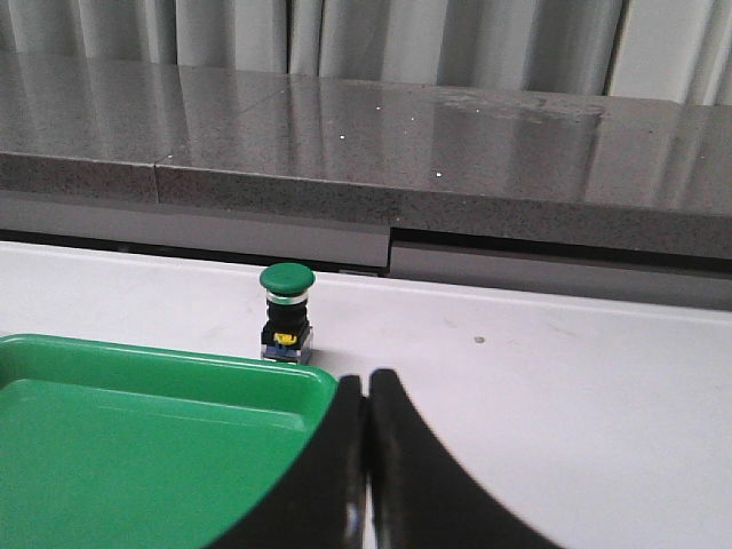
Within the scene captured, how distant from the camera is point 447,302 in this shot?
51.9cm

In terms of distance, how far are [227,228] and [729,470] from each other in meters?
0.448

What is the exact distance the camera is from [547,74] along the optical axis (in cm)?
97.8

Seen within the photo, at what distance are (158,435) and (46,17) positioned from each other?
0.997m

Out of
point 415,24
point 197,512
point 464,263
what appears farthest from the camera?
point 415,24

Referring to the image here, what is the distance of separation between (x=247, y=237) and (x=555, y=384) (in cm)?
31.6

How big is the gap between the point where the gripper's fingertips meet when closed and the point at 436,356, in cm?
33.5

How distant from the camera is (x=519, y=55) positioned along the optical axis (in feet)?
3.087

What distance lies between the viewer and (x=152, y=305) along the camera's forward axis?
49.1cm

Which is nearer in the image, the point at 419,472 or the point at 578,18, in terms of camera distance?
the point at 419,472

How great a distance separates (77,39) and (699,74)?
1109 mm

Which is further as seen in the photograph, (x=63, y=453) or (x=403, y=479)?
(x=63, y=453)

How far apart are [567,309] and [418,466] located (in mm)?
477

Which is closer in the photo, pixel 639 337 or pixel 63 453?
pixel 63 453

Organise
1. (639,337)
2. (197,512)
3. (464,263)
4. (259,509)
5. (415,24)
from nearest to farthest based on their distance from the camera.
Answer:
(259,509)
(197,512)
(639,337)
(464,263)
(415,24)

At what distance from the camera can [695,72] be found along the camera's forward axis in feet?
3.069

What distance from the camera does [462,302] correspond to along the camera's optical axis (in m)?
0.520

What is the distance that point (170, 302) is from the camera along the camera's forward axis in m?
0.498

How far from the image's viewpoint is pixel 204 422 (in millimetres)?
364

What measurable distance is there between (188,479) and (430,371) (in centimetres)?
18.7

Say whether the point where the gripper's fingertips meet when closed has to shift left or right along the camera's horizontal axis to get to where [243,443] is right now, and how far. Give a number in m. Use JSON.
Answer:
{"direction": "left", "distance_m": 0.077}

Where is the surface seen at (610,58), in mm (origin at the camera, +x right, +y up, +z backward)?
(419, 342, -961)

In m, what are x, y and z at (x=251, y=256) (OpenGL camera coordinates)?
(-0.114, 0.005, -0.574)

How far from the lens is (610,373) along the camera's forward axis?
0.436m

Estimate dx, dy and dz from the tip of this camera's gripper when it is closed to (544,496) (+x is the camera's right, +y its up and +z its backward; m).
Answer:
(0.102, -0.104, -0.212)

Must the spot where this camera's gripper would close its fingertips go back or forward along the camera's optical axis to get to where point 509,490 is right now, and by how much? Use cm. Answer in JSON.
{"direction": "forward", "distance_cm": 21.5}

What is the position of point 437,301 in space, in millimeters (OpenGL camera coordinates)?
(69, -37, -520)
